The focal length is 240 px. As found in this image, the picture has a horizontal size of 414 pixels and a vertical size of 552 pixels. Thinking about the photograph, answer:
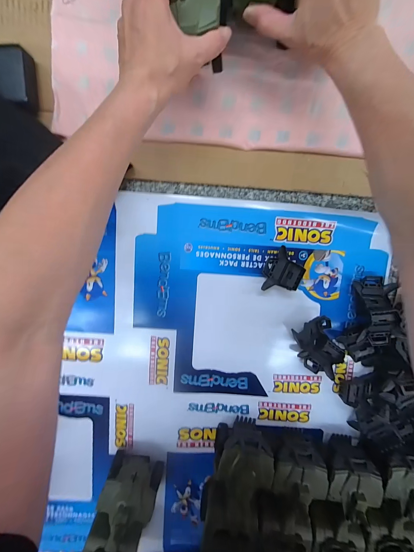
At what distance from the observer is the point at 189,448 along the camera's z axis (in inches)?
15.44

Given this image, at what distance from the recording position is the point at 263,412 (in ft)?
1.281

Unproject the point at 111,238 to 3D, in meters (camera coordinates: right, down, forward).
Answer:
(-0.143, -0.056, 0.355)

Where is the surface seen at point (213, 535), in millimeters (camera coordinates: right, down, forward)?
(9, 368, 336)

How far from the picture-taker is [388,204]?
210 mm

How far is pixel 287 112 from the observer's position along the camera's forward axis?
1.084 ft

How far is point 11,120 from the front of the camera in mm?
261

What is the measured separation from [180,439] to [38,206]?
0.396 meters

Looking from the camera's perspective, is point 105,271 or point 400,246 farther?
point 105,271

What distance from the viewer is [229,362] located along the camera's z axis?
38.3 cm

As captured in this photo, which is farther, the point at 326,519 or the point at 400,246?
the point at 326,519

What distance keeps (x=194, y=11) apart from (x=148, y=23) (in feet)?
0.191

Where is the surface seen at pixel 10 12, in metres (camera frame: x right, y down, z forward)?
(-0.258, -0.345, 0.313)

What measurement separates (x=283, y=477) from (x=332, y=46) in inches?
20.37

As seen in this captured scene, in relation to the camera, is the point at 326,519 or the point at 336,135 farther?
the point at 326,519

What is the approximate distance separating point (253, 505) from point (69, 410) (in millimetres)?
320

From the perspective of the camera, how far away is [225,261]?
363 mm

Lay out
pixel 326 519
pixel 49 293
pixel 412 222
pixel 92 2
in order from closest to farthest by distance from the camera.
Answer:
pixel 49 293
pixel 412 222
pixel 92 2
pixel 326 519

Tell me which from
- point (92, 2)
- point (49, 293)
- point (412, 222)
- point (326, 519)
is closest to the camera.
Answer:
point (49, 293)

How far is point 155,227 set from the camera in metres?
0.354

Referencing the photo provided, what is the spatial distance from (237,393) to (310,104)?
0.439 metres

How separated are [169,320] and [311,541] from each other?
0.382 metres

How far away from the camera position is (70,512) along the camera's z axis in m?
0.405
